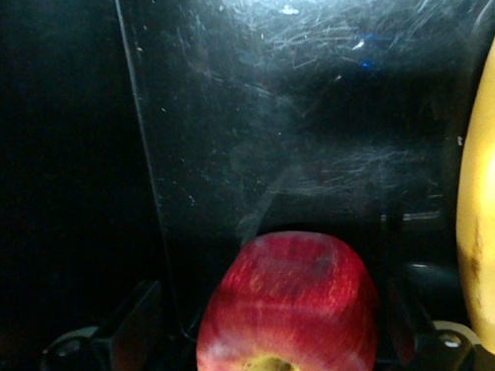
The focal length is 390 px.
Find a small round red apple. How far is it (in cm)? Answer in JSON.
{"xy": [289, 307], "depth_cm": 12.4}
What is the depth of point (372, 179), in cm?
16.8
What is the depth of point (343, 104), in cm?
16.0
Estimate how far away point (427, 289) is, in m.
0.179
